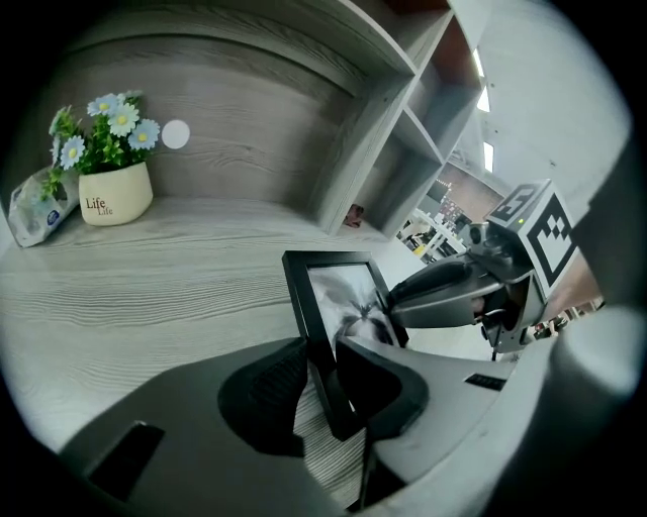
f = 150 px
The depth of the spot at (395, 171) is 430 mm.
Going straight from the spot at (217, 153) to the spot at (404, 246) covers 571 mm.
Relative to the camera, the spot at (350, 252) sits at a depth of 155 mm.
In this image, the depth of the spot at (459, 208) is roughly 1891 mm.
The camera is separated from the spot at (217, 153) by 211 mm.
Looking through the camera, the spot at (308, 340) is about 107 mm away.
